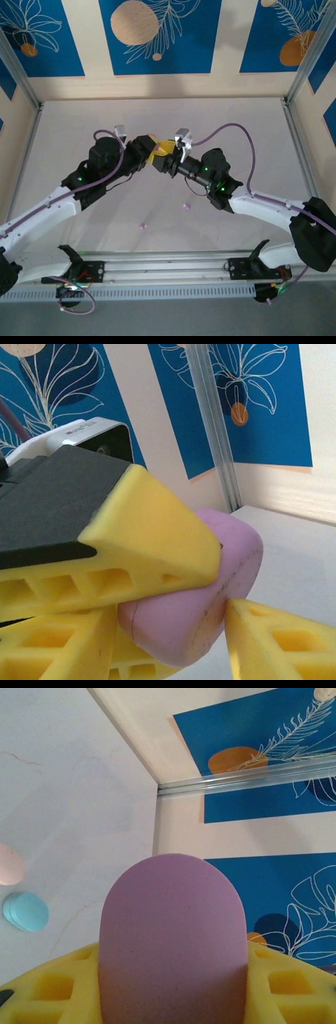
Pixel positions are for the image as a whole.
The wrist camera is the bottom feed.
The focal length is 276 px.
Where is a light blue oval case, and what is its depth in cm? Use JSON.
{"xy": [26, 912], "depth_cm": 34.2}
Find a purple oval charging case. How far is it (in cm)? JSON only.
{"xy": [173, 933], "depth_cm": 7.2}
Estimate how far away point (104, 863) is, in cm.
55.0
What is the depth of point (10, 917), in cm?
33.2
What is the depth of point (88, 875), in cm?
50.0
